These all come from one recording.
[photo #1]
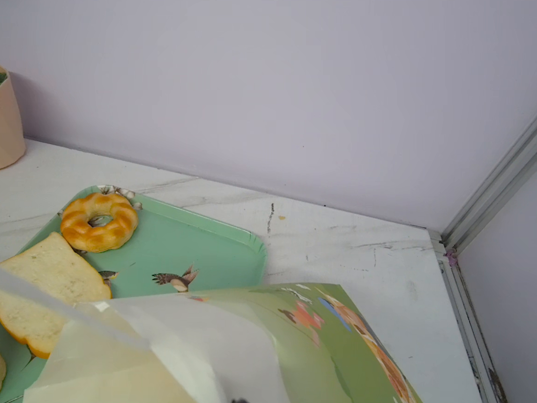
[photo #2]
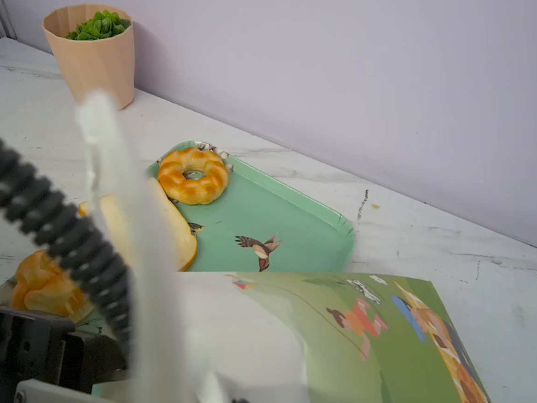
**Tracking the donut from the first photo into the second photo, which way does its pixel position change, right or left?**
Right.

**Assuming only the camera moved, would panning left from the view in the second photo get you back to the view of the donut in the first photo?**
No.

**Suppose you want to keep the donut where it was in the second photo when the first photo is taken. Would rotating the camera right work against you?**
Yes.

